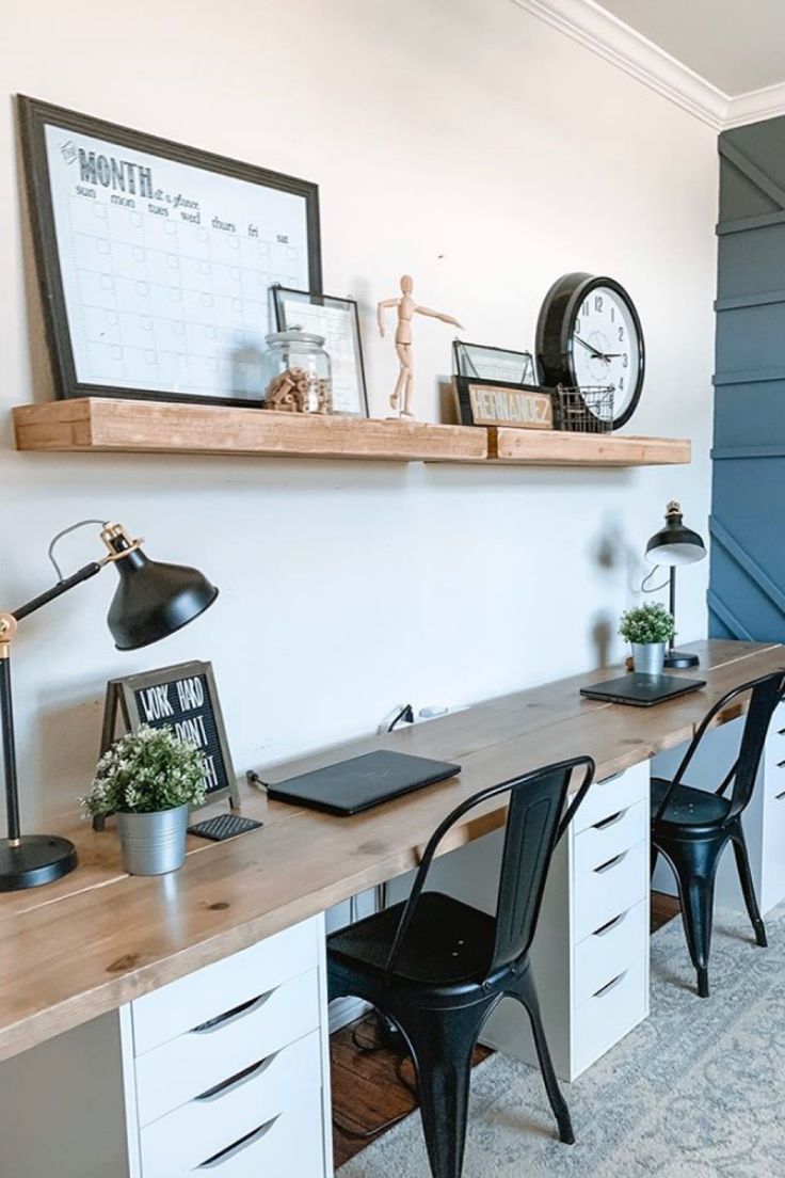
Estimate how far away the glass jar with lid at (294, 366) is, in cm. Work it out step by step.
Opposite edges: (298, 328), (298, 412)
True size ≈ 16.9 cm
Apparent size = 412 − 328 = 84 px
Focal length ≈ 960 px
Depth = focal length × true size / apparent size = 960 × 16.9 / 84 = 193.1 cm
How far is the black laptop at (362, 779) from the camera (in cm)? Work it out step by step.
Opposite edges: (265, 789), (460, 768)
True size ≈ 39.1 cm
Apparent size = √((460 − 265)² + (789 − 768)²) = 196 px
Depth = focal length × true size / apparent size = 960 × 39.1 / 196 = 191.5 cm
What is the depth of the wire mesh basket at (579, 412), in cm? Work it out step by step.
Opposite edges: (553, 409), (613, 409)
True size ≈ 17.7 cm
Apparent size = 613 − 553 = 60 px
Depth = focal length × true size / apparent size = 960 × 17.7 / 60 = 283.2 cm
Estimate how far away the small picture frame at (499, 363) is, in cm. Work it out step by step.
Opposite edges: (453, 357), (535, 372)
True size ≈ 23.0 cm
Apparent size = √((535 − 453)² + (372 − 357)²) = 83 px
Depth = focal length × true size / apparent size = 960 × 23.0 / 83 = 266.0 cm
